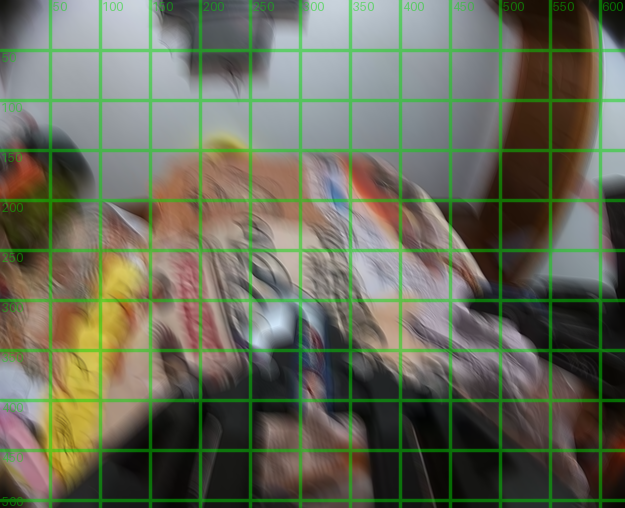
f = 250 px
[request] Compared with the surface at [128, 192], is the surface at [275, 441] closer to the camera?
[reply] yes
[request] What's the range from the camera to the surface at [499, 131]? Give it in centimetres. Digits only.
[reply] 145.3
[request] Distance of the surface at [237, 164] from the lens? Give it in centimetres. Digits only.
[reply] 66.3
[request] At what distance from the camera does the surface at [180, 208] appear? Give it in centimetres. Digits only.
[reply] 47.2
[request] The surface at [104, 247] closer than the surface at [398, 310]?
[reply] no
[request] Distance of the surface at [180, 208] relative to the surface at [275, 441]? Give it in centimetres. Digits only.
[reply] 46.9
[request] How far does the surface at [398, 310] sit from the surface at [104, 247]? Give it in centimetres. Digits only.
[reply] 87.0
